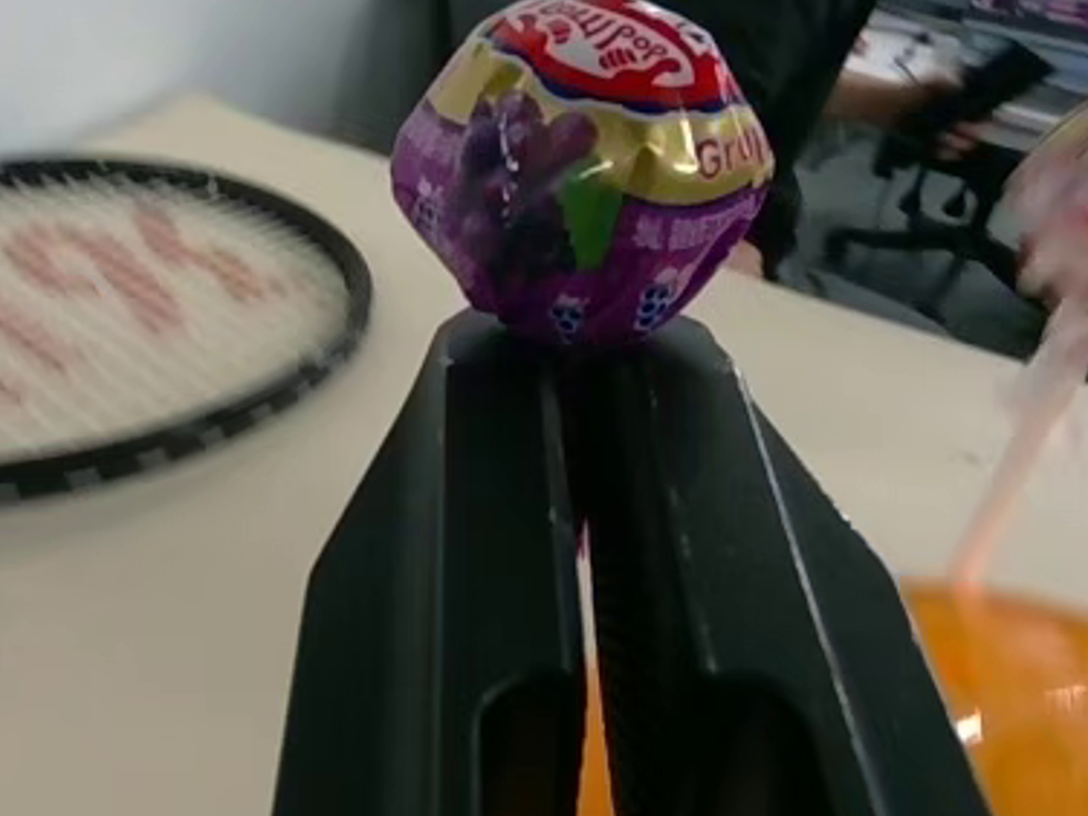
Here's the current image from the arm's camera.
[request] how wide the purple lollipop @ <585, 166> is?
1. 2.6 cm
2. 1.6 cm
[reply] 1.
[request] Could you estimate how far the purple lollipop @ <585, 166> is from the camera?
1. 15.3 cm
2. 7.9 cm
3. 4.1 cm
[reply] 2.
